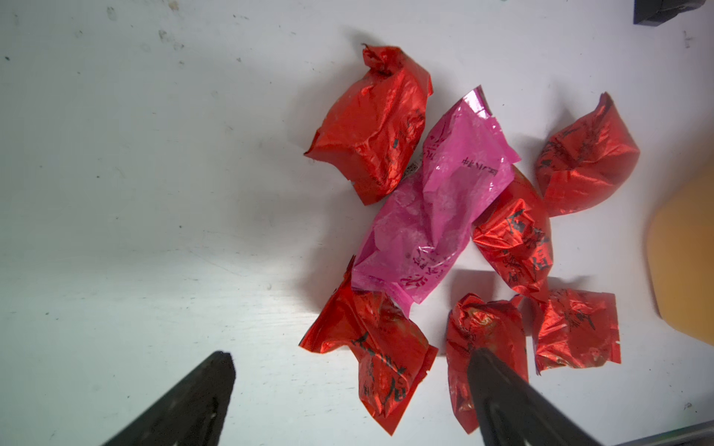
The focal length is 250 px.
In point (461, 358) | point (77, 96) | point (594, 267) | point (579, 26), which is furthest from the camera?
point (594, 267)

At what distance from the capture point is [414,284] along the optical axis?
0.459ft

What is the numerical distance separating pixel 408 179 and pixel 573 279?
0.194m

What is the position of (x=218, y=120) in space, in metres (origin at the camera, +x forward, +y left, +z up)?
(0.136, 0.074, 0.051)

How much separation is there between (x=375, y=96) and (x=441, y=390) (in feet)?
0.688

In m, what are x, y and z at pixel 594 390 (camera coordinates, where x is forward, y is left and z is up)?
(0.256, -0.247, -0.164)

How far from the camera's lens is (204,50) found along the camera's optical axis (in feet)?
0.429

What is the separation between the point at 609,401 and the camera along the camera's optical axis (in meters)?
0.265

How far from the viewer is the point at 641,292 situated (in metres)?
0.259

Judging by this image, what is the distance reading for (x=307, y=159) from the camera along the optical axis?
151 mm

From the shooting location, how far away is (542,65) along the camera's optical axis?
0.629ft

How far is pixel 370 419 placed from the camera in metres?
0.185

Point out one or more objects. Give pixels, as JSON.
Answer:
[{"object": "red tea bag", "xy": [380, 359]}]

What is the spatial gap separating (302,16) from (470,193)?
13.2cm

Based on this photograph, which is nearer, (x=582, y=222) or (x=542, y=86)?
(x=542, y=86)

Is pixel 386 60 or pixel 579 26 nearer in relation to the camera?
pixel 386 60

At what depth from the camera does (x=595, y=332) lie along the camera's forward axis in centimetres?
20.3

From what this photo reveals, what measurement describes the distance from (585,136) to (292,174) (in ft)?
0.678
